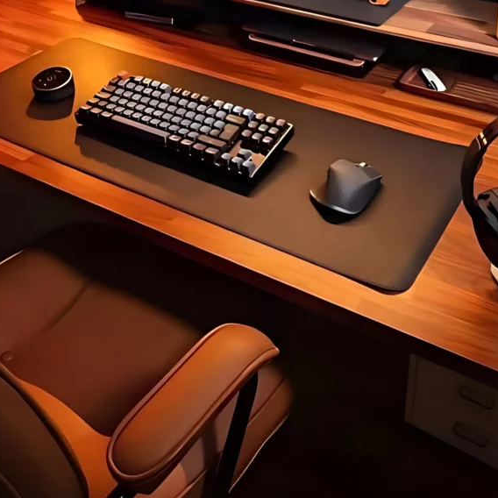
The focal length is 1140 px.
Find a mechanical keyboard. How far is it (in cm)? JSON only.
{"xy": [188, 124], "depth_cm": 178.5}
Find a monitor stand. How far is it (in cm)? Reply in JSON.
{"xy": [349, 3], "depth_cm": 202.7}
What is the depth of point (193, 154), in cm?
173.6
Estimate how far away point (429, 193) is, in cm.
168.3
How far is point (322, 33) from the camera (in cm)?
203.7
